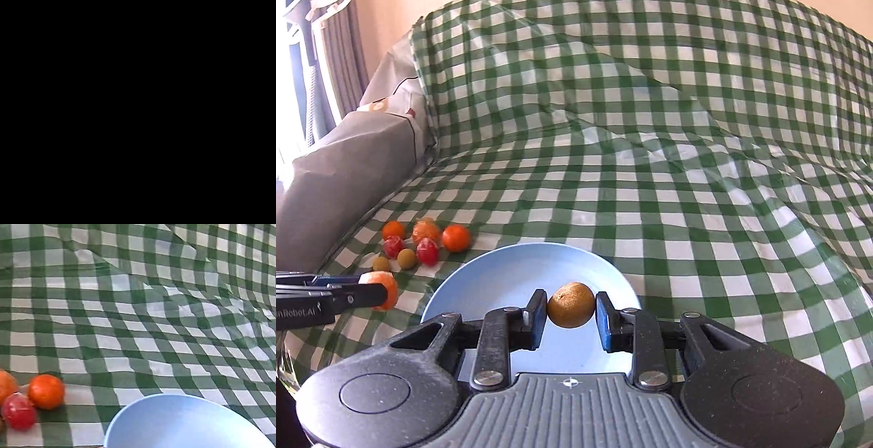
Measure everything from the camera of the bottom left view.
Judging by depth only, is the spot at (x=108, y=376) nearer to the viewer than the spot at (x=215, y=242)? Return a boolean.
True
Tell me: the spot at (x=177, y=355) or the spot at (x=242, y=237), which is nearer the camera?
The spot at (x=177, y=355)
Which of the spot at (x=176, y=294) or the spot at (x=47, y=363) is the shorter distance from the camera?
The spot at (x=47, y=363)
